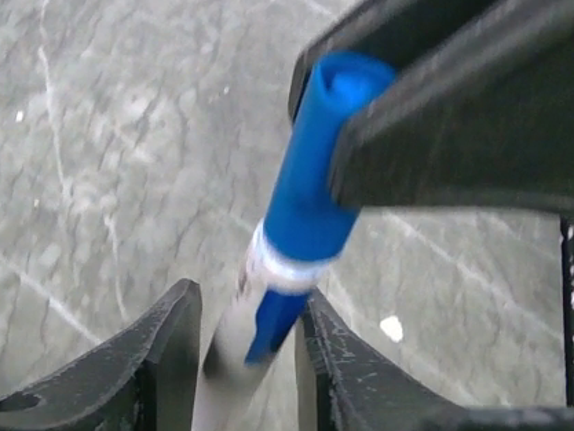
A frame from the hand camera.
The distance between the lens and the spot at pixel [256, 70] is 12.1 inches.
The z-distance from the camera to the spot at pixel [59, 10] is 11.9 inches.
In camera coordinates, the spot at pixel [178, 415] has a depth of 4.4 inches.
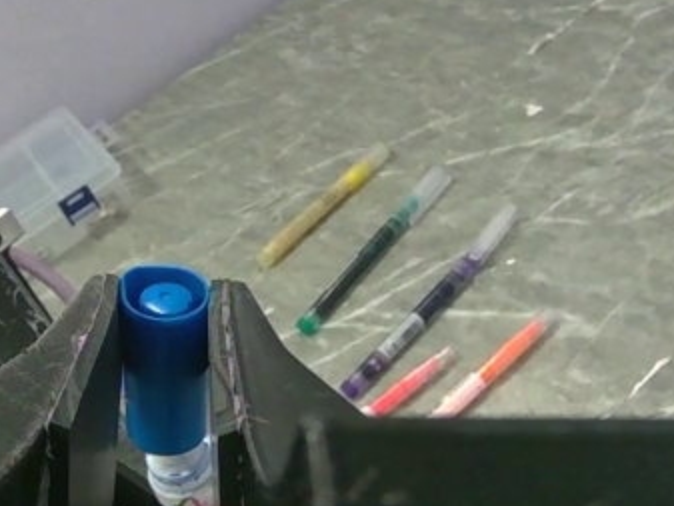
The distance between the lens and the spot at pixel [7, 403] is 3.5 inches.
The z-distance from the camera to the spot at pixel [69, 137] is 26.8 inches.
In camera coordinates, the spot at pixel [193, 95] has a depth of 29.6 inches.
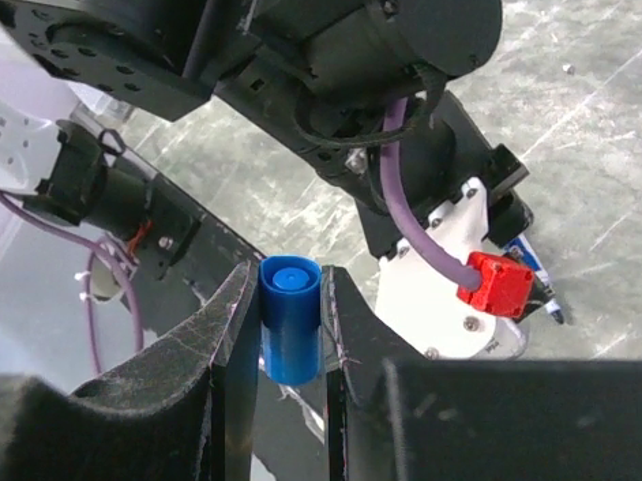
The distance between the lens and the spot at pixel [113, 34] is 7.4 inches.
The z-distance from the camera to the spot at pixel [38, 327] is 27.3 inches.
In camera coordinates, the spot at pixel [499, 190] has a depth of 10.1 inches.
